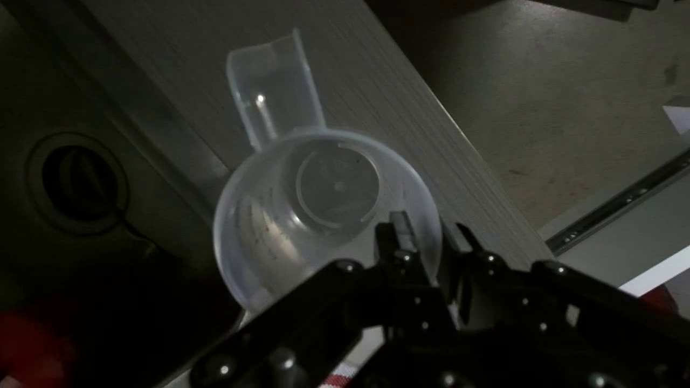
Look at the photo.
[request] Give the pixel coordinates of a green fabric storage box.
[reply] I don't see any green fabric storage box in this image.
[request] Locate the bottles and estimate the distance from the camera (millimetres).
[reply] No bottles in view, so I can't say.
